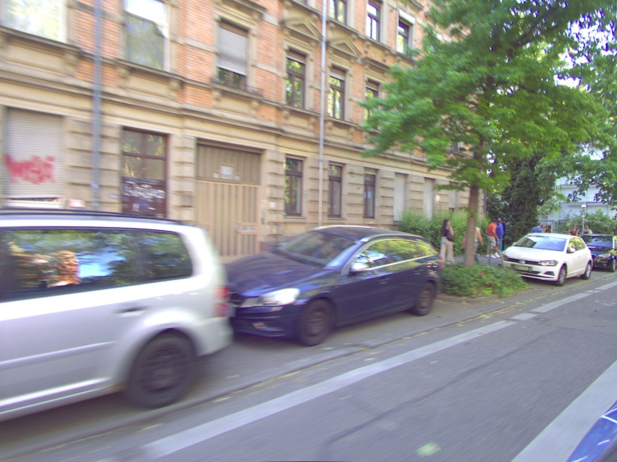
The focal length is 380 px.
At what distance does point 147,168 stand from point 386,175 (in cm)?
977

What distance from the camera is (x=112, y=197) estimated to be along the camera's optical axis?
30.4 ft

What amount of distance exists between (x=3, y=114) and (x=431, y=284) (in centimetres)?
927

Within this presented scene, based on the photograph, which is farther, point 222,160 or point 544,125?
point 222,160

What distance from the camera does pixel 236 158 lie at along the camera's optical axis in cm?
1186

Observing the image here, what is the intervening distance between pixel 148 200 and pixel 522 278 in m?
10.00

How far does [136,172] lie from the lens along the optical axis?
9.92 meters

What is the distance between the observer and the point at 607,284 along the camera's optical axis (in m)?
11.1

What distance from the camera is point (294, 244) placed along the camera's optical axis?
639 cm

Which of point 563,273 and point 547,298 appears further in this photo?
point 563,273

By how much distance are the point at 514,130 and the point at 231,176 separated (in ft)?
25.3

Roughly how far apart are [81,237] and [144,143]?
7.73m

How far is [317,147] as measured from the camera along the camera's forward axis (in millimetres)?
13633

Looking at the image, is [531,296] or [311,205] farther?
[311,205]

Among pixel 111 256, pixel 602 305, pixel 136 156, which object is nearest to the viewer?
pixel 111 256

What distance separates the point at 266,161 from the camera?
12.2m

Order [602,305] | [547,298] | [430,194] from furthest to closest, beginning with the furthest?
[430,194]
[547,298]
[602,305]

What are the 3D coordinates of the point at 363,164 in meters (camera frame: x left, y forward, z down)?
(-2.17, 15.25, -2.55)

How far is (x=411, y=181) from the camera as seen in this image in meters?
17.4

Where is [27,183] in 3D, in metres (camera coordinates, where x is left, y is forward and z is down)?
(6.22, 8.43, -1.01)

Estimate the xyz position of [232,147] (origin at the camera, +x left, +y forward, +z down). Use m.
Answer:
(2.34, 11.72, -2.47)

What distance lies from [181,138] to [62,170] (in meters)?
2.93

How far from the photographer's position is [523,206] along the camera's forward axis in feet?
81.9
